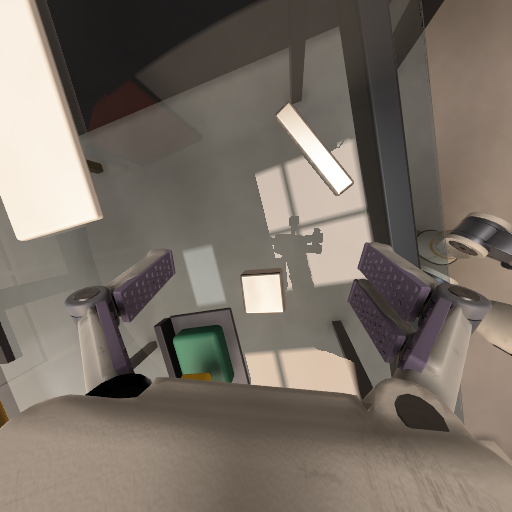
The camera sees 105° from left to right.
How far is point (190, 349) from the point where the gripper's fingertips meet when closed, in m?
0.23

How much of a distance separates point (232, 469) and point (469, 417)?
162.5 centimetres

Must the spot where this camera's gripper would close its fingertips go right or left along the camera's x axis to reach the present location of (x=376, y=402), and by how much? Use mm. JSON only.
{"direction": "right", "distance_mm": 18}

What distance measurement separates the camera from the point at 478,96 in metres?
0.76

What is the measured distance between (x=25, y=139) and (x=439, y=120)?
1272mm

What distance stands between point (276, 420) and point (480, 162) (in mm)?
1260

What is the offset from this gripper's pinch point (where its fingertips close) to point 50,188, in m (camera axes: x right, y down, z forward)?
(-0.331, -0.115, 0.180)

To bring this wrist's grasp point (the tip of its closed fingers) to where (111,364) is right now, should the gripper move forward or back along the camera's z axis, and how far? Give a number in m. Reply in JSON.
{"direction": "back", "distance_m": 0.074}

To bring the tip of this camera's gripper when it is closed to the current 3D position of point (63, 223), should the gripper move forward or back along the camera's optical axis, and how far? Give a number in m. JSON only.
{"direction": "forward", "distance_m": 0.187}

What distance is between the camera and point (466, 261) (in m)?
0.86

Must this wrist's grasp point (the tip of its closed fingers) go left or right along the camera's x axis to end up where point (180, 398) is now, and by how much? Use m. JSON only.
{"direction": "left", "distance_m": 0.019}

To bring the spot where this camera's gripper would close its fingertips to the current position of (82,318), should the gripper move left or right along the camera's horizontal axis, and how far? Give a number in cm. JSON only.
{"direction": "left", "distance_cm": 7.3}

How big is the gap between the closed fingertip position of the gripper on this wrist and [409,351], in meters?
0.09

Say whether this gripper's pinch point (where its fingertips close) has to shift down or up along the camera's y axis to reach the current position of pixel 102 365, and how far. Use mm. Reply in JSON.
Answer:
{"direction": "down", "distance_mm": 24}

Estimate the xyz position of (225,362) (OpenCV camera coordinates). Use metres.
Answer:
(-0.046, 0.160, 0.294)

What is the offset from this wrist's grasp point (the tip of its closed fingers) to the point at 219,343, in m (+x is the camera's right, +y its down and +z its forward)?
(-0.059, 0.122, 0.158)

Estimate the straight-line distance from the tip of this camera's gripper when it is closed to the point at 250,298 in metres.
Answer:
0.12

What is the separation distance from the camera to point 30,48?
27.7cm

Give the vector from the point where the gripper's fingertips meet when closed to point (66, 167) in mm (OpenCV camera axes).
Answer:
(-294, -143, 168)

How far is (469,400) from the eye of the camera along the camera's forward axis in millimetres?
959
